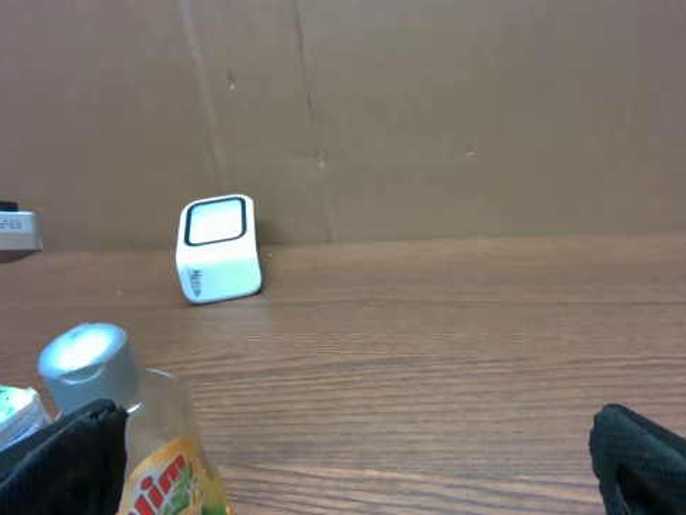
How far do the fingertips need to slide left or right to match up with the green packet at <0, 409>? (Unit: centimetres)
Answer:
Just about 19.2cm to the left.
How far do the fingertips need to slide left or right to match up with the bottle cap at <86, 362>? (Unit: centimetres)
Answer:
Just about 11.2cm to the left.
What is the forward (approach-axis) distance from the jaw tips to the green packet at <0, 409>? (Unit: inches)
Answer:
Still 4.3in.
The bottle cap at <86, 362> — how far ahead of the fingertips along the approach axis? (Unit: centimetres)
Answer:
About 7.5cm, forward only.
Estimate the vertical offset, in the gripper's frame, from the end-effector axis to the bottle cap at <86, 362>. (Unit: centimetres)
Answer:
It's 4.3cm down in the gripper's frame.
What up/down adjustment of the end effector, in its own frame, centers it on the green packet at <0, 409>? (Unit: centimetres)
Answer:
It's 10.0cm down in the gripper's frame.
